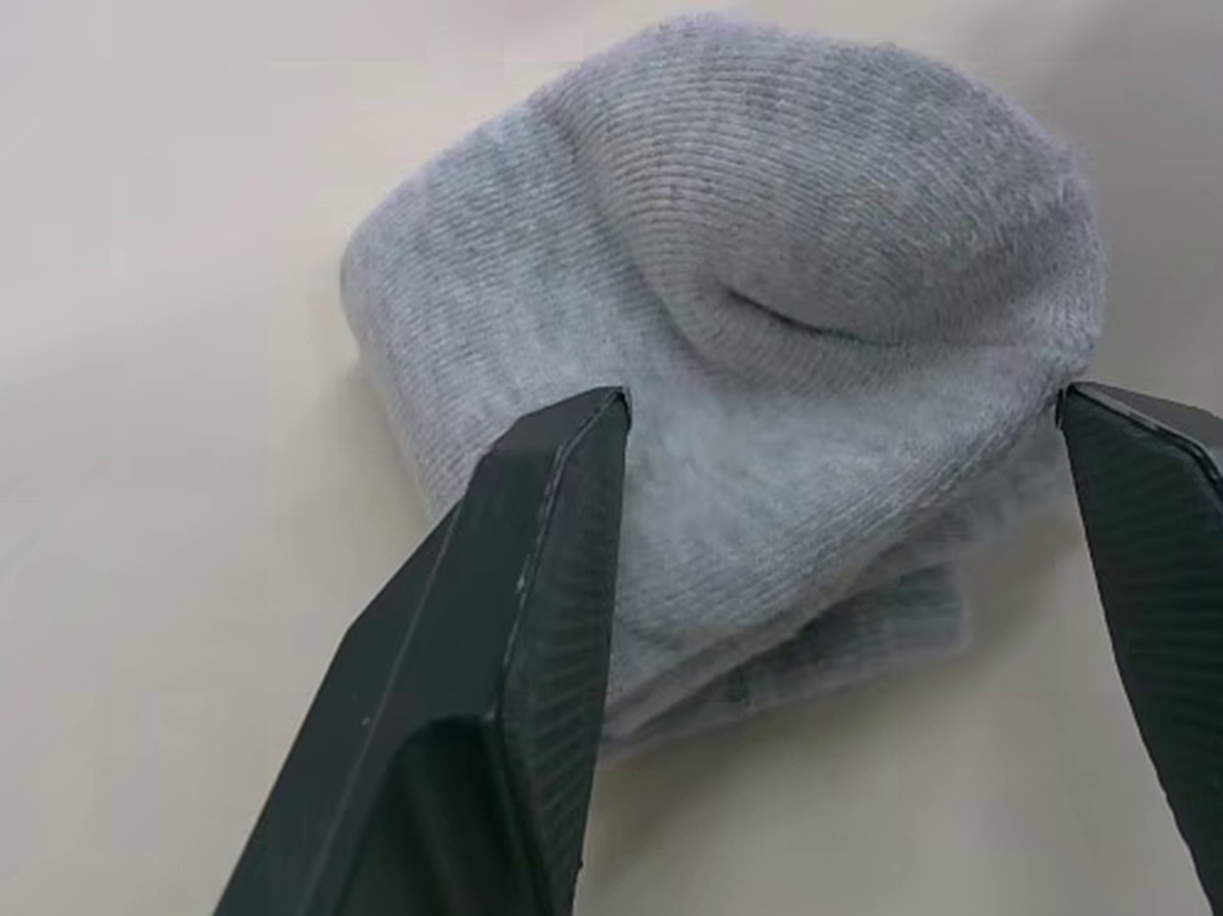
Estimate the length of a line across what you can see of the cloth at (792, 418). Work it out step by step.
True size ≈ 7.8 cm
Edge pixels: (622, 42), (902, 659)
Apparent size = √((902 - 622)² + (659 - 42)²) = 678 px
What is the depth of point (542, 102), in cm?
12.0
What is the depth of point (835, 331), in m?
0.104
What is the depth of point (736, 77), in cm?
10.2
